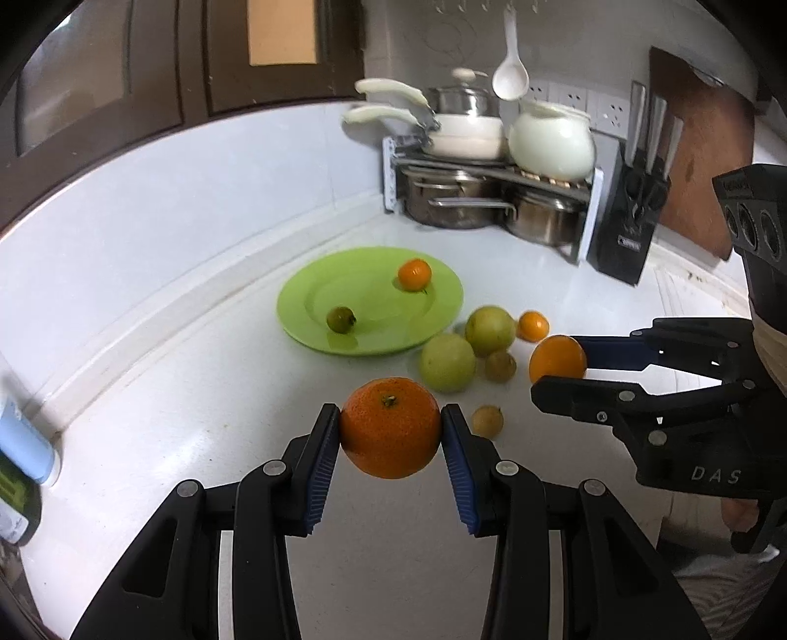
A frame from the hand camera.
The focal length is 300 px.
width of the big orange at pixel <389, 425> = 3.8 cm.
width of the green tomato at pixel <446, 356> = 4.7 cm.
foreground pick, the yellow-green fruit at pixel <490, 330> vs the black knife block at pixel <635, 205> = The yellow-green fruit.
